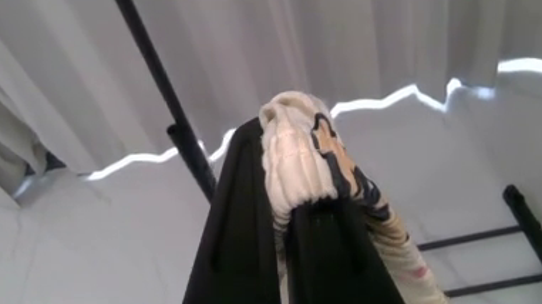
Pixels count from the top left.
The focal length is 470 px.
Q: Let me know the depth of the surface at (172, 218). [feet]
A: About 5.2 ft.
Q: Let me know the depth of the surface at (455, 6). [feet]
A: About 4.6 ft.
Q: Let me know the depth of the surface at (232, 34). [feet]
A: About 4.7 ft.
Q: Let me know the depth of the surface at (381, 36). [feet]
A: About 4.9 ft.
